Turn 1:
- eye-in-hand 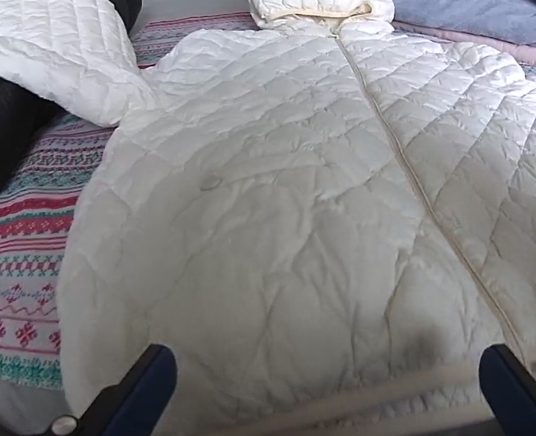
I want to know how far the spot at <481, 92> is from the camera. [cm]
35.1 cm.
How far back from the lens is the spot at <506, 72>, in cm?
39.7 cm.
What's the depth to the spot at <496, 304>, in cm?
14.7 cm.
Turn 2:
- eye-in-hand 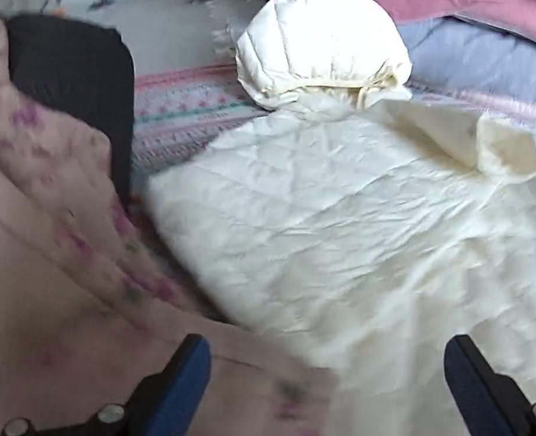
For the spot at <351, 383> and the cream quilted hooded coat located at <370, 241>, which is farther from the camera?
The cream quilted hooded coat located at <370, 241>.
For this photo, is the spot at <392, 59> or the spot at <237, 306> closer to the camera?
The spot at <237, 306>.
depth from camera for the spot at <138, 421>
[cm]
6.8 cm.
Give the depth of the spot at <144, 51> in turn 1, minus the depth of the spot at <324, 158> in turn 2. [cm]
16.8 cm.
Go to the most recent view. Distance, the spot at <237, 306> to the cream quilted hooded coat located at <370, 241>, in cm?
12.0 cm.
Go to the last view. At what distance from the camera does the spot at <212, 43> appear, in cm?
64.7 cm.
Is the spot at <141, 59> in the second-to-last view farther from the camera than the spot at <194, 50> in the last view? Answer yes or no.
No.
